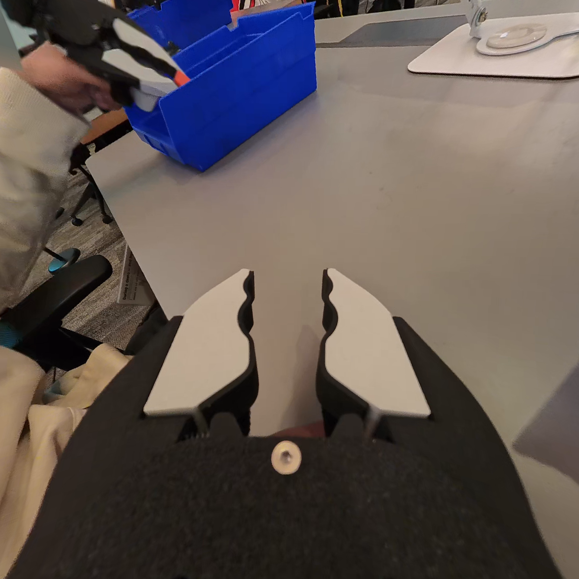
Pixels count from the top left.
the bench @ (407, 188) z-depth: 24.5cm
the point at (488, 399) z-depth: 13.7cm
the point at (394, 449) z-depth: 5.1cm
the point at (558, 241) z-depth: 17.4cm
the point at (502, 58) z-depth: 31.7cm
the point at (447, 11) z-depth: 46.7cm
